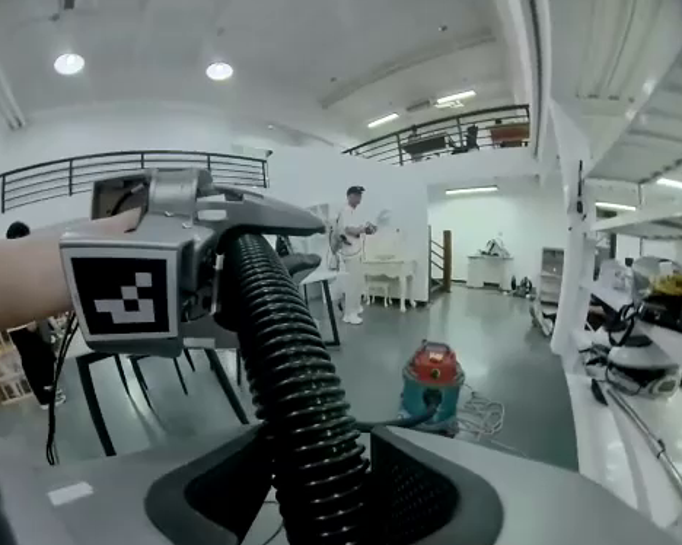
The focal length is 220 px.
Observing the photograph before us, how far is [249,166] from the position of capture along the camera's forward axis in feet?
18.51

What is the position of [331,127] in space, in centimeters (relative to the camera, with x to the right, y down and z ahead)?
(-26.5, -533.5, 765.6)

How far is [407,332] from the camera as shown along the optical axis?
2507 mm

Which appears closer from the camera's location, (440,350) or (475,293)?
(440,350)

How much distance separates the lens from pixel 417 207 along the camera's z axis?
3568 mm

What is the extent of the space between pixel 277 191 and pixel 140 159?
3.23 meters

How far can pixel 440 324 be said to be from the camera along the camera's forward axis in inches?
107.80

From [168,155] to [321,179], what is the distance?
3530 mm

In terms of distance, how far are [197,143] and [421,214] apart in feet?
17.56

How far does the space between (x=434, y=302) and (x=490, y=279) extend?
7.367 feet

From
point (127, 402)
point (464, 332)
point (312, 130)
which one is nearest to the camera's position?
point (127, 402)

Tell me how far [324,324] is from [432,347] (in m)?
2.00

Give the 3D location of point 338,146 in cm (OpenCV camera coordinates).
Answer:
(-2.6, -489.6, 827.6)

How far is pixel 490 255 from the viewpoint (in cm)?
487.3

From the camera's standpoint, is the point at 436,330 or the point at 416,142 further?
the point at 416,142

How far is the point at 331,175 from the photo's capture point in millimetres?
4379

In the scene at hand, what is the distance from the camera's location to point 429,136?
484.8cm

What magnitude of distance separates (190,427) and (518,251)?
6532 mm

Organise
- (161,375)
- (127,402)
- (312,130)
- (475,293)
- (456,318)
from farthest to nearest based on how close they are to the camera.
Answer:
(312,130), (475,293), (456,318), (161,375), (127,402)

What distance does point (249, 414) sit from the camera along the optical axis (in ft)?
3.74

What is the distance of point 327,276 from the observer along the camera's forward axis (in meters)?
2.02

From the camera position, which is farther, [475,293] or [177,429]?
[475,293]

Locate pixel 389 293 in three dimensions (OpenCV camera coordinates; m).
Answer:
(0.837, 0.349, 3.743)
